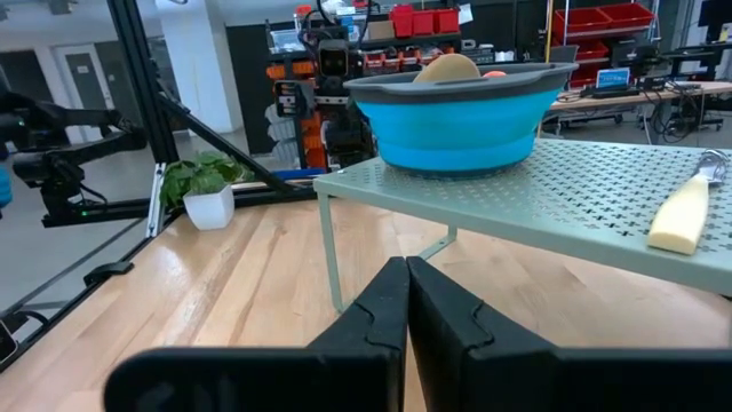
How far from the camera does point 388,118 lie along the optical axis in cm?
29.0

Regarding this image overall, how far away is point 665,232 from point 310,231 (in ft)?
1.631

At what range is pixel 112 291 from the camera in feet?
1.605

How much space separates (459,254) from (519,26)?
5038 mm

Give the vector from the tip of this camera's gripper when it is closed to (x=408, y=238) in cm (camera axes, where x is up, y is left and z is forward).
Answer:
(-2.6, -5.1, 44.7)

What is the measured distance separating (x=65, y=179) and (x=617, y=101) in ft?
8.745

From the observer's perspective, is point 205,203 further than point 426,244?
Yes

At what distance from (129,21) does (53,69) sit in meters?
5.864

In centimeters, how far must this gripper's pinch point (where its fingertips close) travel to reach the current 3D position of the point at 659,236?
14.7

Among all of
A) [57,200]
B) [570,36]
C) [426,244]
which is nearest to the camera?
[426,244]

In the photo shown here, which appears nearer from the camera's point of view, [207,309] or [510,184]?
[510,184]

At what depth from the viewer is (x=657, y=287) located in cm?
38.7

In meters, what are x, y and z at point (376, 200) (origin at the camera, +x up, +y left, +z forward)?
(0.006, -0.007, 0.296)

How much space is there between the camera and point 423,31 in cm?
219.6

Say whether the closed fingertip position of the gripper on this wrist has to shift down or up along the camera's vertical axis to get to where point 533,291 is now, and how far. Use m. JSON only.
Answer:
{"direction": "down", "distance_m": 0.072}

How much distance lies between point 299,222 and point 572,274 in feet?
1.401

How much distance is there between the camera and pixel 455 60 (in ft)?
0.934

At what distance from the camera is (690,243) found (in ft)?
0.555

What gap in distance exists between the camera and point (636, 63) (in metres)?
2.897

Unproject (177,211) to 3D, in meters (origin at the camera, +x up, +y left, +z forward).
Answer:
(-0.005, 0.381, 0.741)

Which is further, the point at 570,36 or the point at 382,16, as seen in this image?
the point at 570,36

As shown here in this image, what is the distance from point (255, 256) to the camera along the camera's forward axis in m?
0.546

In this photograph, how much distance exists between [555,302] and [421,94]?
269mm

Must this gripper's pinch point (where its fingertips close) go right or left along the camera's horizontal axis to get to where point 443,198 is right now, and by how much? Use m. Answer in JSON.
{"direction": "right", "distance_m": 0.044}

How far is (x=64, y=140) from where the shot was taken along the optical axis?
728 mm

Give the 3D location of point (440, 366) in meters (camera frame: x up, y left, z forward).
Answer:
(-0.031, -0.014, 0.072)

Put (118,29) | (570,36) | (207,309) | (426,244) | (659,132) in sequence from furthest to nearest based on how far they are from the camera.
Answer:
(570,36)
(659,132)
(118,29)
(426,244)
(207,309)
